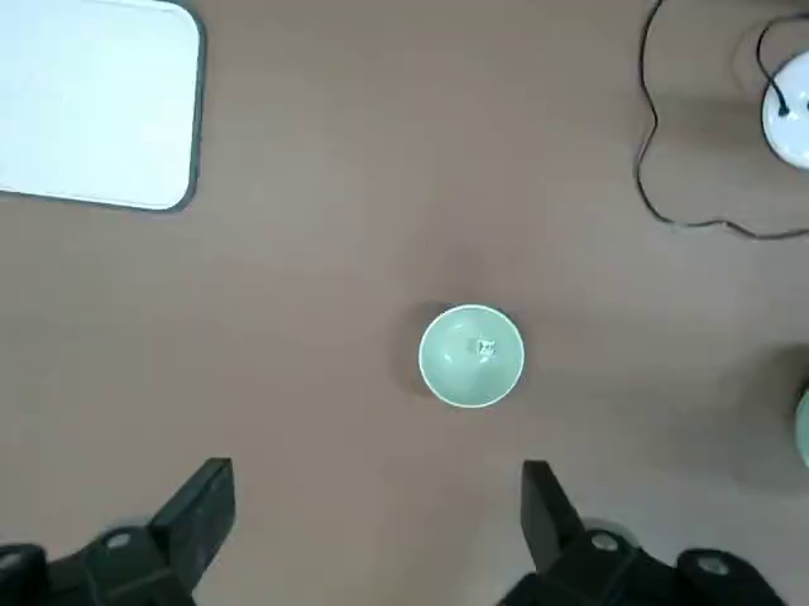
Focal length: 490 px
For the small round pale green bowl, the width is 12.4 centimetres.
